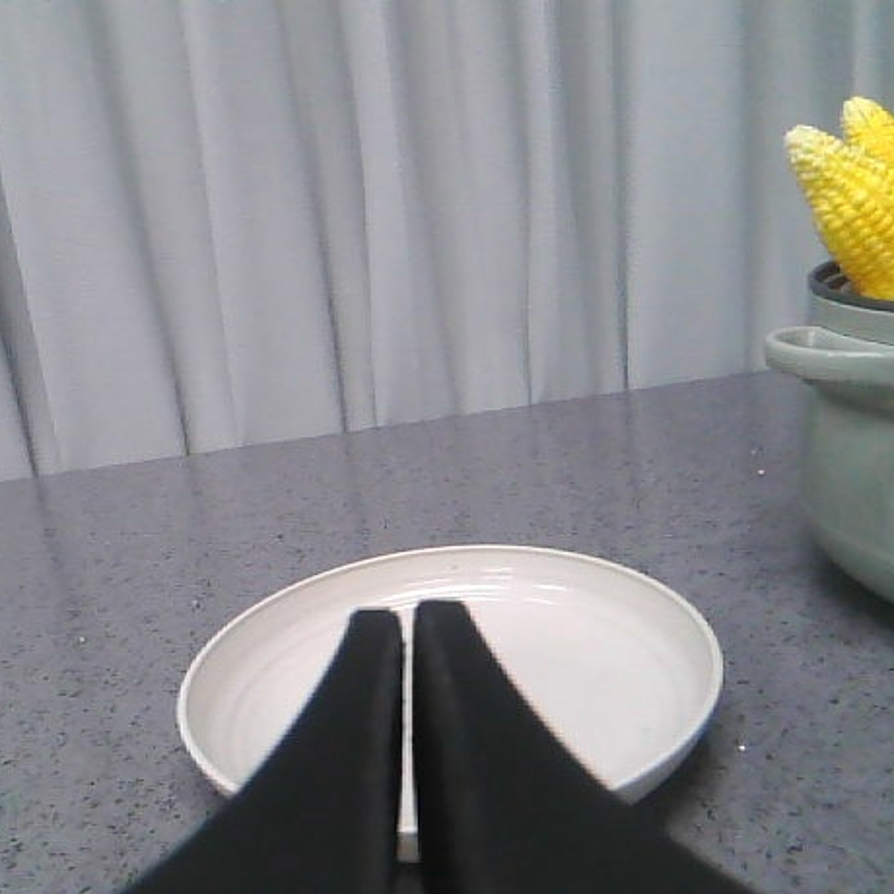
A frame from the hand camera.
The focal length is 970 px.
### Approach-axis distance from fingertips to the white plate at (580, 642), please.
0.233 m in the pointing direction.

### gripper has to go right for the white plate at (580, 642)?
Yes

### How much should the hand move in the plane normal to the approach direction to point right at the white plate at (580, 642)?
It's 0.076 m to the right and 0.157 m down in the gripper's frame.

